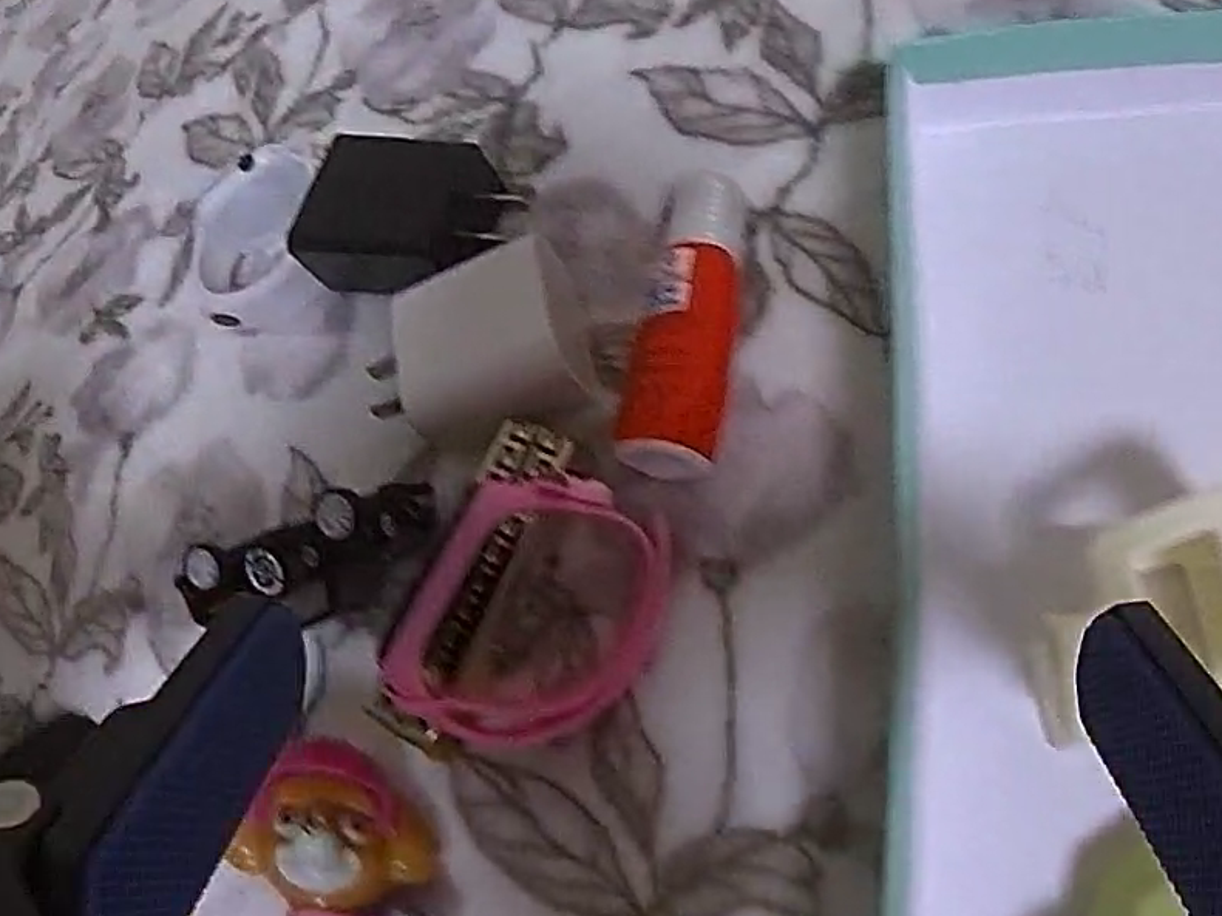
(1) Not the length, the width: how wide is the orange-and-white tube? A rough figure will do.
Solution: 2 centimetres.
